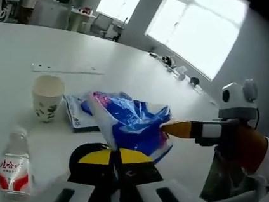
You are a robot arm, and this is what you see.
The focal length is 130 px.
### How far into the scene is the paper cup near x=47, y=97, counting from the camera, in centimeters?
Approximately 19.0 cm.

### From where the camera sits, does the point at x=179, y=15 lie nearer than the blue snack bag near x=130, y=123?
No.

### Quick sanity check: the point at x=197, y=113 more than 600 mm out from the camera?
Yes.

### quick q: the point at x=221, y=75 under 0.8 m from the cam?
No.

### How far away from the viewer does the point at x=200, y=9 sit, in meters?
Approximately 1.895 m.

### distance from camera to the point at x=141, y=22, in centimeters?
Approximately 271.0 cm.

